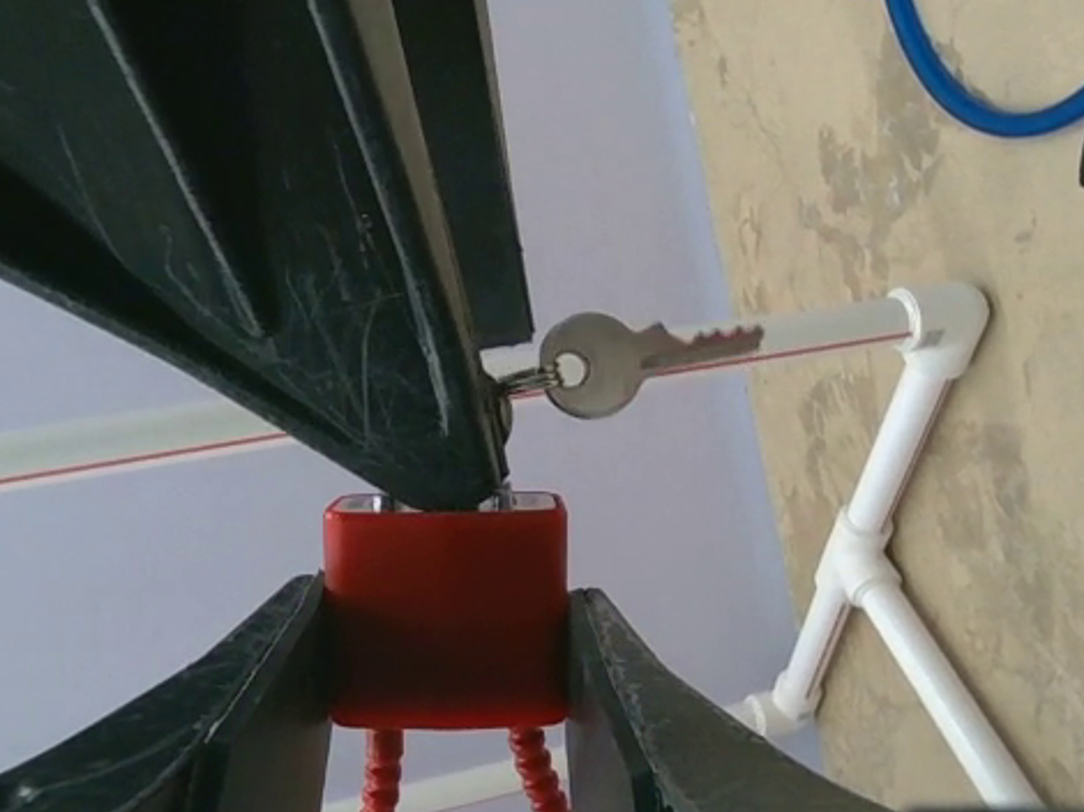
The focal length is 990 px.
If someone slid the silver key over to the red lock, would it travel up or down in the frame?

Down

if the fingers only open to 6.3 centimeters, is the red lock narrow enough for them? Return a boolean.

True

